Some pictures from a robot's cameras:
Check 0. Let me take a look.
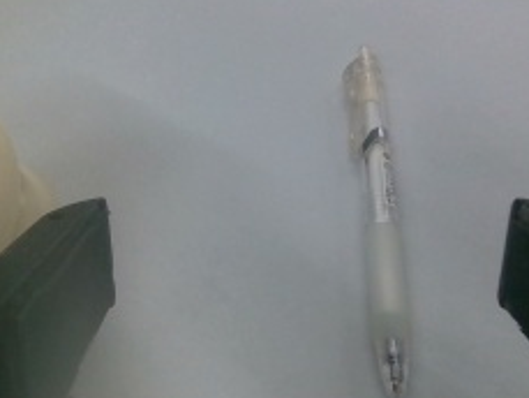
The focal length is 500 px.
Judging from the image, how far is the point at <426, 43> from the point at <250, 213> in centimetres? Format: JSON {"answer_cm": 11.6}
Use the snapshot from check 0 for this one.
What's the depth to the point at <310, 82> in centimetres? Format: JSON {"answer_cm": 22.3}
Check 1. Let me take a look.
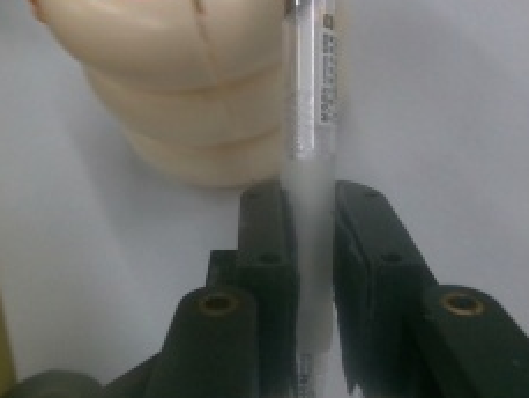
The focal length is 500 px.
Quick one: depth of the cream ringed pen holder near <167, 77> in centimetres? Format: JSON {"answer_cm": 14.9}
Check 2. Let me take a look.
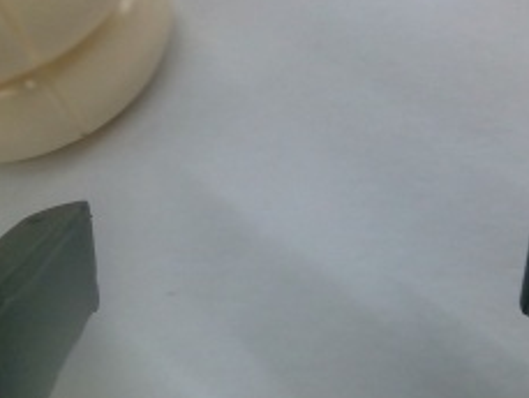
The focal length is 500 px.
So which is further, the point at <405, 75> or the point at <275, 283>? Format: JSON {"answer": "point at <405, 75>"}
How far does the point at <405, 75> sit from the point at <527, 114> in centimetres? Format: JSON {"answer_cm": 3.9}
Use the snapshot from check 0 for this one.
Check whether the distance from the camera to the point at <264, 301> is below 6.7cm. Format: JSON {"answer": false}
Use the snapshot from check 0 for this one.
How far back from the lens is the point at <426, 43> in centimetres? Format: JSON {"answer_cm": 22.6}
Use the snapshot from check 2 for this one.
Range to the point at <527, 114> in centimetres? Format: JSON {"answer_cm": 15.5}
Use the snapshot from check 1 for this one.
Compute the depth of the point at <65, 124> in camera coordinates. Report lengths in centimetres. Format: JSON {"answer_cm": 25.0}
